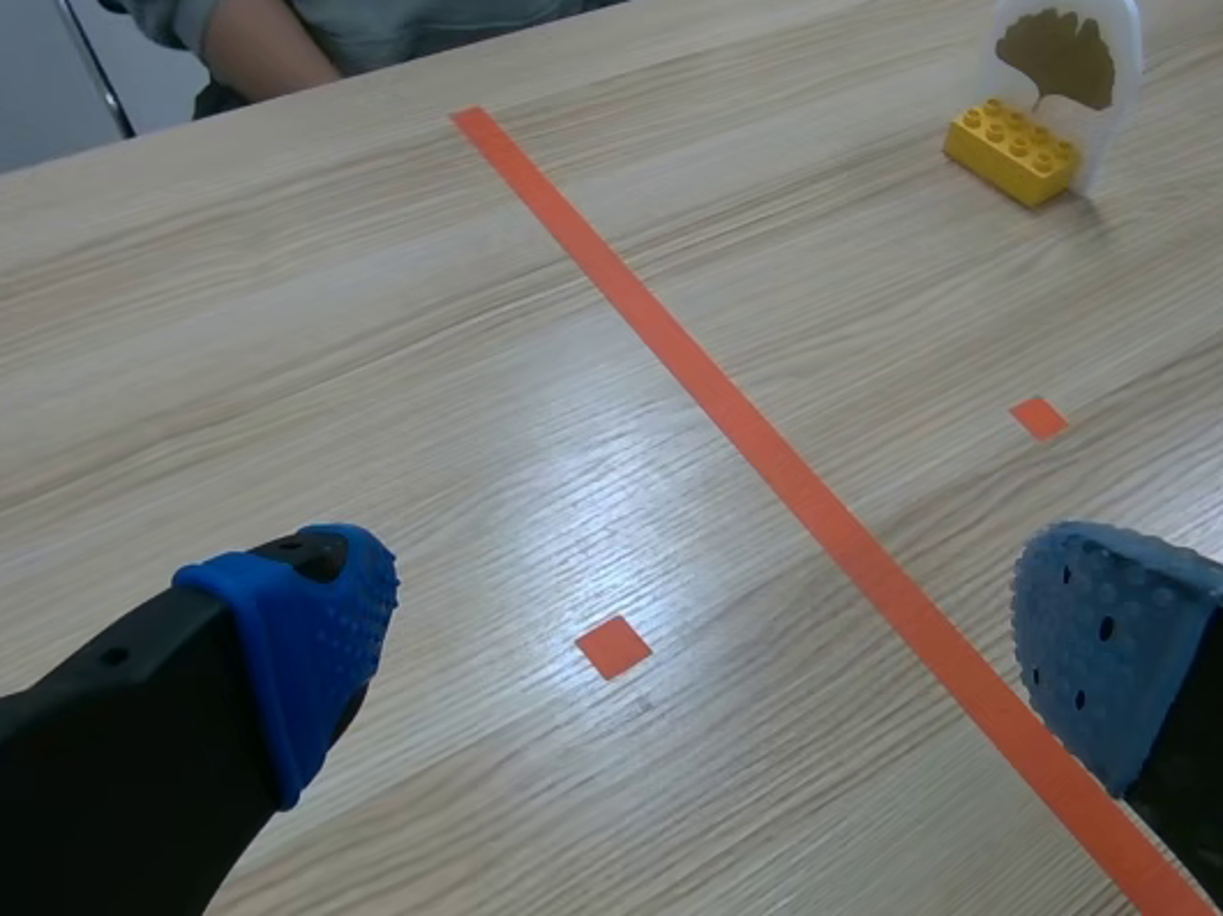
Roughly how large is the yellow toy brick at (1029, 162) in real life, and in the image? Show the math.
True size ≈ 6.8 cm
Endpoints: (959, 120), (1068, 185)
Size in the image = sqrt((1068 - 959)^2 + (185 - 120)^2) = 127 px
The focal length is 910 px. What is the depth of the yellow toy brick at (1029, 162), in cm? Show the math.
Distance = focal length * true size / size in the image = 910 * 6.8 / 127 = 48.7 cm
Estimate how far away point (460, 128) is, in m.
0.498
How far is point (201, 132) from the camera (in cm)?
48.8
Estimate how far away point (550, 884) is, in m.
0.279
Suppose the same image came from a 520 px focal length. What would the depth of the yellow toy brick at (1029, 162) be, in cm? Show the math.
Distance = focal length * true size / size in the image = 520 * 6.8 / 127 = 27.8 cm
